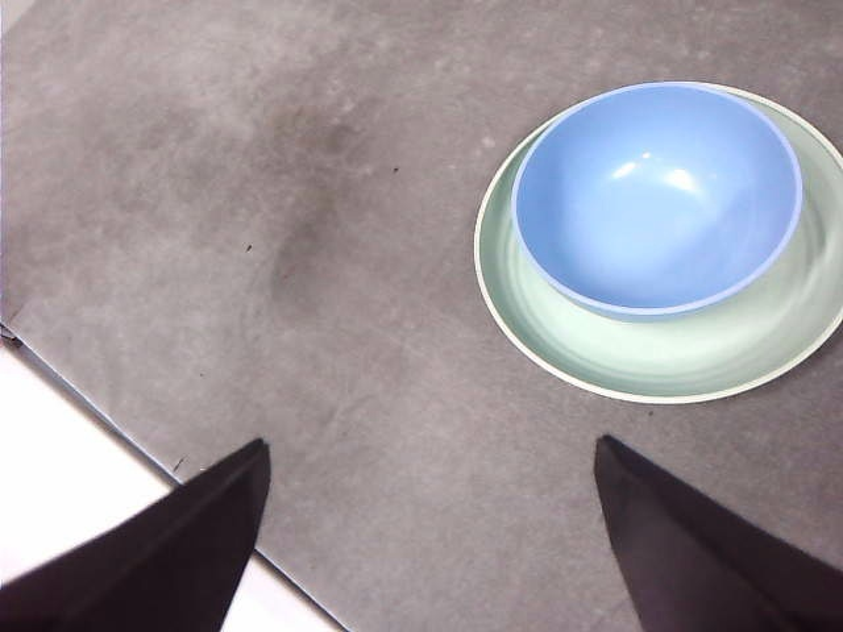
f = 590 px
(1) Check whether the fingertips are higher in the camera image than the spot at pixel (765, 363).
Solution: Nope
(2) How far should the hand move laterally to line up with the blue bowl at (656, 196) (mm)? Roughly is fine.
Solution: right: 134
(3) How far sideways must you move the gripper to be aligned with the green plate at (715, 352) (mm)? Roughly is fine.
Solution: right: 147
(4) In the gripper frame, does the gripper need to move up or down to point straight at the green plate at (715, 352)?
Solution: down
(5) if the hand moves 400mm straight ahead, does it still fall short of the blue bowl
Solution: Nope
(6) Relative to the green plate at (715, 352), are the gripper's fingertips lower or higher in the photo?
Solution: Lower
